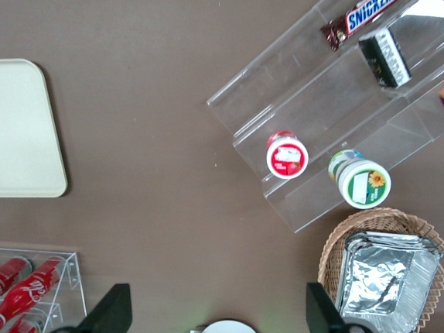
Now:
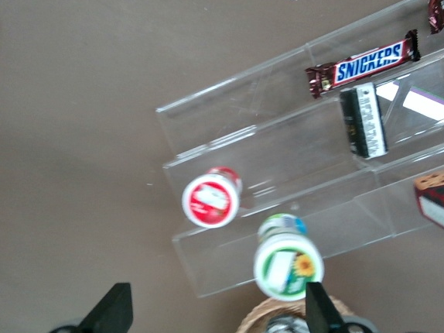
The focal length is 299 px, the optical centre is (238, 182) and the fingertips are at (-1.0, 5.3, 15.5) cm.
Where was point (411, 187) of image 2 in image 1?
[437, 99]
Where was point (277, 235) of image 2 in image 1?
[350, 165]
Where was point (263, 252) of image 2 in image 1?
[345, 179]
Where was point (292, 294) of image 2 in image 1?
[374, 201]
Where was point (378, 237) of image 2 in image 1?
[420, 145]
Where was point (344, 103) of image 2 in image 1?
[365, 49]
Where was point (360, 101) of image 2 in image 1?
[380, 44]
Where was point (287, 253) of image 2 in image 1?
[362, 174]
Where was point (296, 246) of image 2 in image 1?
[367, 167]
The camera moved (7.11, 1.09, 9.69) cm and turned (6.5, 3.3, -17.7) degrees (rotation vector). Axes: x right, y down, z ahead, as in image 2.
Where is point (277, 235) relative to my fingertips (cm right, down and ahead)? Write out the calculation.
Same point in image 1: (350, 165)
Lens distortion: small
Without the rotation = (350, 165) rotated by (-6.5, -3.3, 17.7) degrees = (326, 230)
Disparity in x = 326 - 277 = 49 px
Pixels from centre = 326 - 238 = 88 px
Depth = (focal length * move right - pixels from centre * move ahead) / disparity = (299 * 7.11 - 88 * 9.69) / 49 = (2125.89 - 852.72) / 49 = 1273.17 / 49 = 26.0 cm
Right of the camera = (x - centre x) * depth / focal length = (277 - 238) * 26.0 / 299 = 3.4 cm
Down from the camera = (y - centre y) * depth / focal length = (235 - 182) * 26.0 / 299 = 4.6 cm
Offset = (right, down, depth) - fingertips = (3.4, 4.6, 26.0) - (-1.0, 5.3, 15.5) = (4.4, -0.7, 10.5) cm
Between the fingers? no
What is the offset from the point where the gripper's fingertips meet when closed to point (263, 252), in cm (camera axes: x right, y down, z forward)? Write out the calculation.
Same point in image 1: (345, 179)
Lens distortion: small
Without the rotation = (345, 179) rotated by (-6.5, -3.3, 17.7) degrees = (318, 242)
Disparity in x = 318 - 263 = 55 px
Pixels from centre = 318 - 238 = 80 px
Depth = (focal length * move right - pixels from centre * move ahead) / disparity = (299 * 7.11 - 80 * 9.69) / 55 = (2125.89 - 775.2) / 55 = 1350.69 / 55 = 24.6 cm
Right of the camera = (x - centre x) * depth / focal length = (263 - 238) * 24.6 / 299 = 2.1 cm
Down from the camera = (y - centre y) * depth / focal length = (252 - 182) * 24.6 / 299 = 5.8 cm
Offset = (right, down, depth) - fingertips = (2.1, 5.8, 24.6) - (-1.0, 5.3, 15.5) = (3.1, 0.5, 9.1) cm
Between the fingers? no
